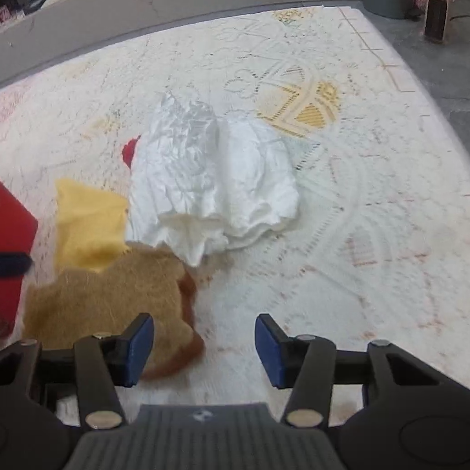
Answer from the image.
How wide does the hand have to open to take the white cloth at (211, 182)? Somewhere near 11.3 cm.
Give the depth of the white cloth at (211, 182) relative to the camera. Roughly 21.3 cm.
